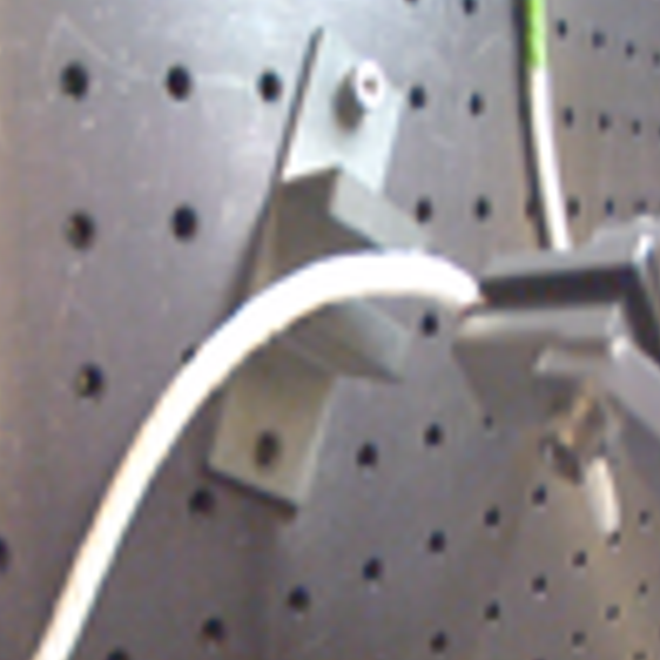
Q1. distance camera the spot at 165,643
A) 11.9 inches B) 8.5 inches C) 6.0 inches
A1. C) 6.0 inches

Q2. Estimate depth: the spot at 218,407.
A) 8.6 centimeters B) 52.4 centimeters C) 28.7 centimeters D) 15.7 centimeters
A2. D) 15.7 centimeters

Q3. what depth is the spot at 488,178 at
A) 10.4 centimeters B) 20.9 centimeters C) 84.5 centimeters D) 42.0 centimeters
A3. B) 20.9 centimeters

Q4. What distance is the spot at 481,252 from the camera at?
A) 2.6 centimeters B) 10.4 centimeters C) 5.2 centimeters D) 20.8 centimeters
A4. D) 20.8 centimeters

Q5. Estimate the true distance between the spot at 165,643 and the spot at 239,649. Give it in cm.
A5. 2.0 centimeters

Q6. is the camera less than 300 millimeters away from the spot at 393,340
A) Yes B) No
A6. A) Yes

